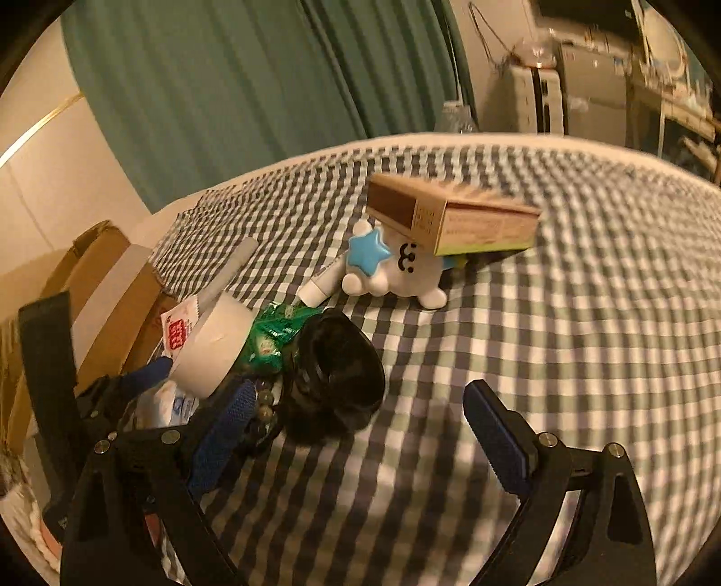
I'd like to know the distance between pixel (229, 324) and pixel (347, 67).
(A) 78 cm (B) 126 cm (C) 203 cm (D) 328 cm
C
Tell me which of pixel (463, 276) and pixel (223, 449) sits nearer to the lens.
(A) pixel (223, 449) (B) pixel (463, 276)
A
distance camera pixel (542, 264)
(A) 10 cm (B) 16 cm (C) 25 cm
B
I want the one farther from the camera, pixel (229, 324) or pixel (473, 100).
(A) pixel (473, 100) (B) pixel (229, 324)
A
